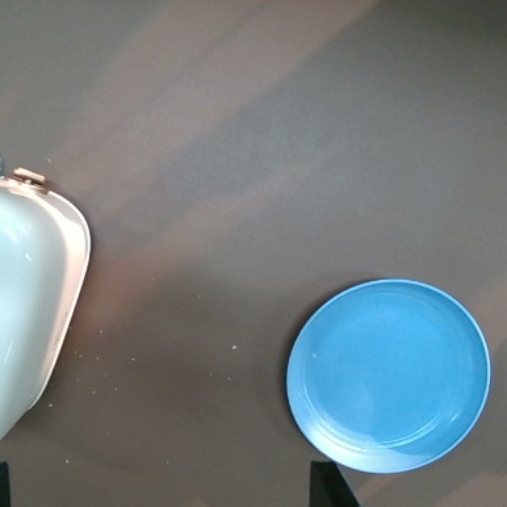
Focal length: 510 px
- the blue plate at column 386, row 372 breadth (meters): 0.200
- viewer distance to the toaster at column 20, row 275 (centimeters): 34.5
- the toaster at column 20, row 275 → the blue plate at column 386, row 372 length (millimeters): 373
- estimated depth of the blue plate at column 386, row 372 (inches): 20.4
